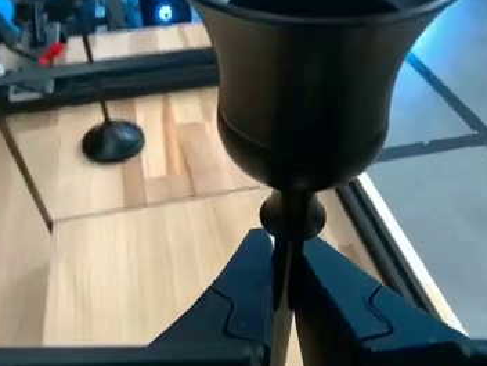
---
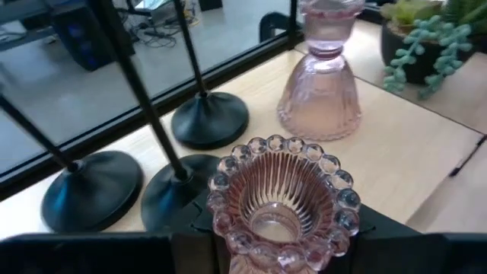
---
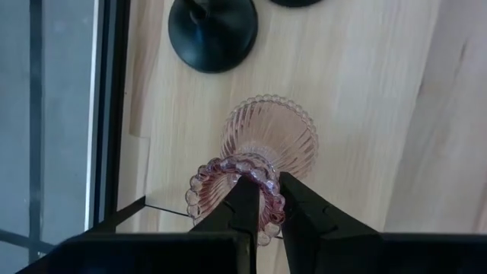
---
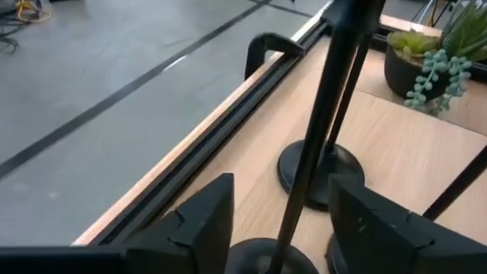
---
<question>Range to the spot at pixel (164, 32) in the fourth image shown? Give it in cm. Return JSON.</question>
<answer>{"estimate_cm": 237.8}</answer>
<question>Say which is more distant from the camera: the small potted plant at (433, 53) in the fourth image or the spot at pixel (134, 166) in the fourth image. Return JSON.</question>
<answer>{"estimate": "spot at pixel (134, 166) in the fourth image"}</answer>
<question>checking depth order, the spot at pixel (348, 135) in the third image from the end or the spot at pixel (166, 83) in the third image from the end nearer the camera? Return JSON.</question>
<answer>{"estimate": "spot at pixel (348, 135) in the third image from the end"}</answer>
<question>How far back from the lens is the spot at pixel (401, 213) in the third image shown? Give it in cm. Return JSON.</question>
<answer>{"estimate_cm": 23.6}</answer>
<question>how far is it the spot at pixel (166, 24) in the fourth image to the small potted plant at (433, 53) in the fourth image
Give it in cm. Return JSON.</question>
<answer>{"estimate_cm": 243.5}</answer>
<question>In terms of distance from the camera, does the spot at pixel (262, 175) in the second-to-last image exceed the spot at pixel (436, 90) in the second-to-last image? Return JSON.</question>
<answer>{"estimate": false}</answer>
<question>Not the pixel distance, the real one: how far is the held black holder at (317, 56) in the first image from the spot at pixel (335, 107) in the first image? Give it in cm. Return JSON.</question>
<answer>{"estimate_cm": 1.0}</answer>
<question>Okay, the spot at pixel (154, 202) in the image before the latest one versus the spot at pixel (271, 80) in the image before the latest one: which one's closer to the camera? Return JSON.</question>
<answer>{"estimate": "spot at pixel (271, 80) in the image before the latest one"}</answer>
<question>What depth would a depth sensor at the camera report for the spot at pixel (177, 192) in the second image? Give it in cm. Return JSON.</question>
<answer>{"estimate_cm": 16.0}</answer>
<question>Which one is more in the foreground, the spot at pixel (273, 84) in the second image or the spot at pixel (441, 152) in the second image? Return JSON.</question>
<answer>{"estimate": "spot at pixel (441, 152) in the second image"}</answer>
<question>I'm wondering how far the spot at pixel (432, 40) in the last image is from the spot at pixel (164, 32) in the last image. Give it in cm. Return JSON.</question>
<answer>{"estimate_cm": 230.5}</answer>
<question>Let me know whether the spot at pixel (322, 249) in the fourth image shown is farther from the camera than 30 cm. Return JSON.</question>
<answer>{"estimate": false}</answer>
